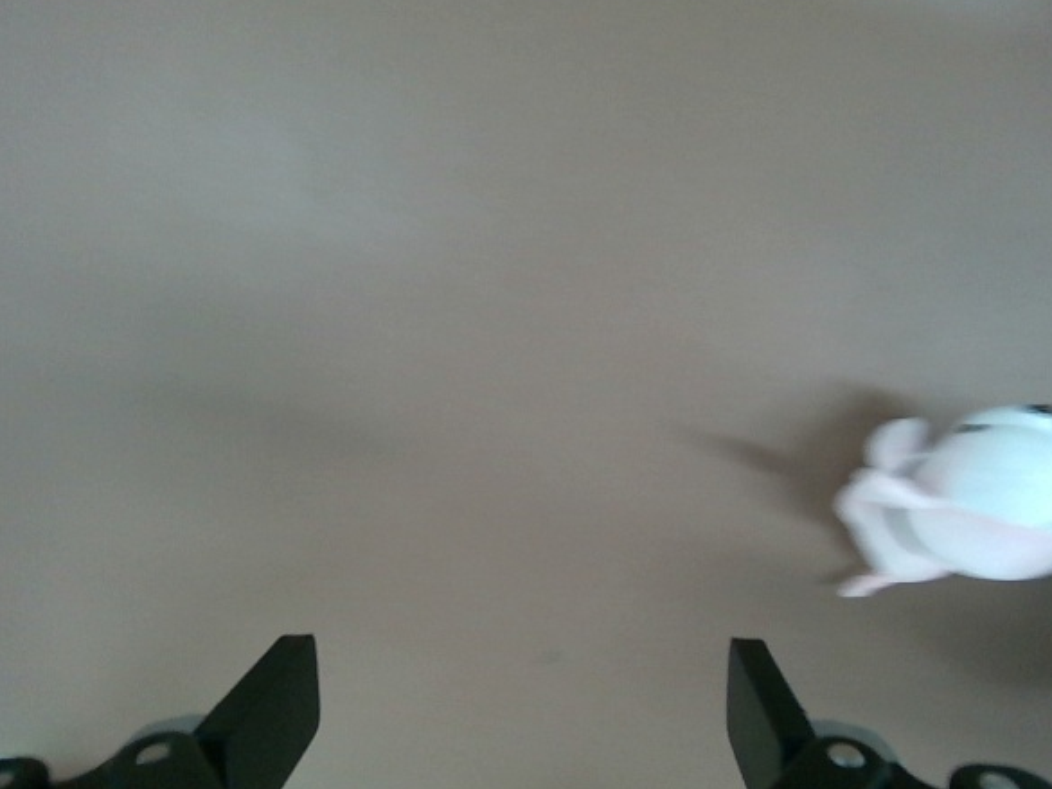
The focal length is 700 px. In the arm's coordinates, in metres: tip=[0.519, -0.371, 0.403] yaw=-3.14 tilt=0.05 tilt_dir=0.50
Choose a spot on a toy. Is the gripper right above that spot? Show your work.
Toy: at (1002, 502)
Spot straight below the gripper: (575, 437)
Gap right in the picture ≈ 0.248 m
Gap up in the picture ≈ -0.016 m
Picture right, in the arm's axes = (cos(yaw), sin(yaw)) = (cos(-3.14), sin(-3.14)) = (-1.000, -0.002)
Picture up, in the arm's axes = (-sin(yaw), cos(yaw)) = (0.002, -1.000)
Move = gap right · picture right + gap up · picture up = 0.248 · (-1.000, -0.002) + (-0.016) · (0.002, -1.000) = (-0.248, 0.016) m
New position = tip + move = (0.519, -0.371) + (-0.248, 0.016) = (0.271, -0.355) m
Distance to move = √((-0.248)² + 0.016²) = 0.249 m
Lined up (within 0.02 m)? 0.249 ≥ 0.02, so no
